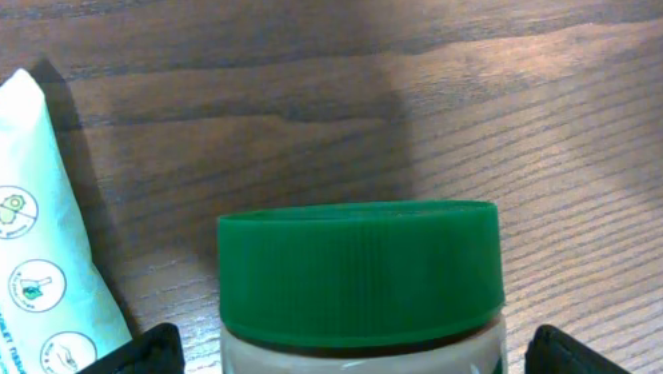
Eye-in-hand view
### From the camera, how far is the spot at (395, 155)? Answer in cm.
I'd estimate 14.3 centimeters.

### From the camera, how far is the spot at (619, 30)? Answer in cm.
I'd estimate 15.8 centimeters.

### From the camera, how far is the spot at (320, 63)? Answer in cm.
I'd estimate 13.9 centimeters.

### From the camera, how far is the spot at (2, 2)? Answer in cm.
I'd estimate 12.4 centimeters.

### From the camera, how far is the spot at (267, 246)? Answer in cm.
I'd estimate 7.6 centimeters.

